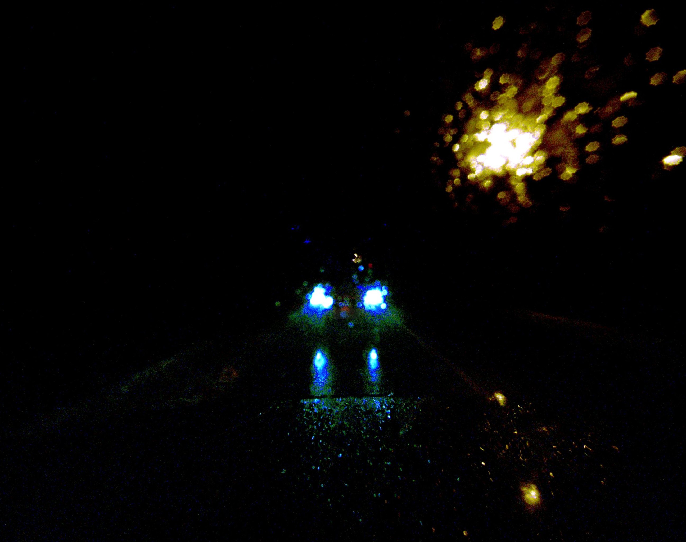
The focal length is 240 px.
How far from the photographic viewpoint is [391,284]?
27.6 meters

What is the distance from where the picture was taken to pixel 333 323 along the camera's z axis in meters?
6.20

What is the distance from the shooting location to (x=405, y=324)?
24.6 feet

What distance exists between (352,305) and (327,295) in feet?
2.90

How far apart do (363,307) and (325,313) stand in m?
0.97

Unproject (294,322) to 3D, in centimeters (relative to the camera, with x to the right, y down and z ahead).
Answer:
(-168, 164, 809)

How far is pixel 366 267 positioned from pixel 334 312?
71677 millimetres

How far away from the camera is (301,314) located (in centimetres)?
954

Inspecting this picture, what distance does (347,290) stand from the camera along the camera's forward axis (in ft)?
22.3

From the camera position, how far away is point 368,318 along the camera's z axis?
20.0 ft

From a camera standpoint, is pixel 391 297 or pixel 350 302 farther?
pixel 391 297

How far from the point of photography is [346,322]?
6031mm

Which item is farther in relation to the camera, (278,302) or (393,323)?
(278,302)

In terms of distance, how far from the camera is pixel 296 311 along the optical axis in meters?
10.4

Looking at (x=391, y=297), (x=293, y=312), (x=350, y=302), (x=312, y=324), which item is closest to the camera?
(x=350, y=302)

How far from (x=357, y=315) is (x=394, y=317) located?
2.93m

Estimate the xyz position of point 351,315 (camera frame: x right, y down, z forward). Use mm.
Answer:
(174, 1043, 6022)

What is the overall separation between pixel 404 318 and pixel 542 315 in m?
4.75

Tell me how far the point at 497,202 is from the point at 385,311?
7554mm

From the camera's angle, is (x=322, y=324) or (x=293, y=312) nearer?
(x=322, y=324)

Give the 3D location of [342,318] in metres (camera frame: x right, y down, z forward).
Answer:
(-0.04, 1.12, 5.99)

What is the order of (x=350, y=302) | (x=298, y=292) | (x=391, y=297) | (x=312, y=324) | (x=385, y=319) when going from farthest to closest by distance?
(x=298, y=292) > (x=391, y=297) > (x=385, y=319) > (x=312, y=324) > (x=350, y=302)

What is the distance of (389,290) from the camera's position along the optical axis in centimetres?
2028
